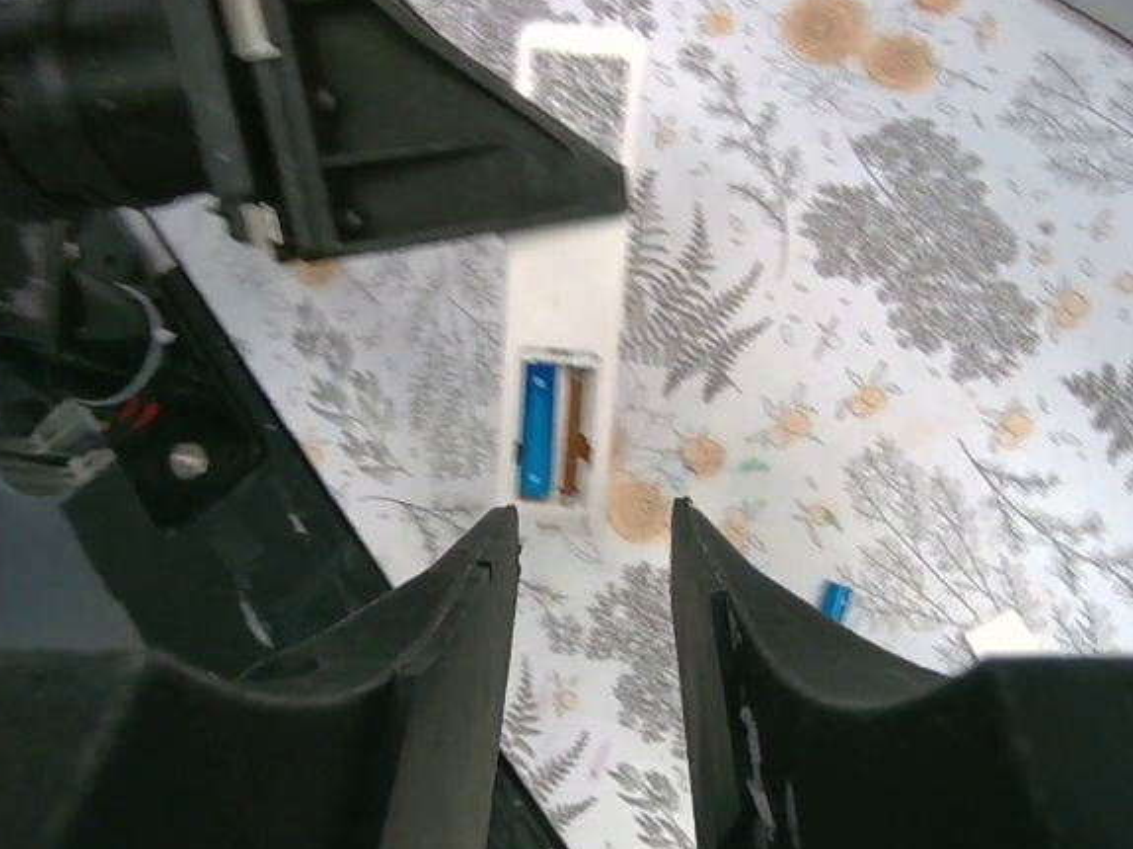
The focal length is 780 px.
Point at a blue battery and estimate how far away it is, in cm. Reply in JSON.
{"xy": [541, 376], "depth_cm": 23.1}
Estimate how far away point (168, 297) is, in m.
0.420
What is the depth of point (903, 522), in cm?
33.7
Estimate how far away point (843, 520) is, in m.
0.342
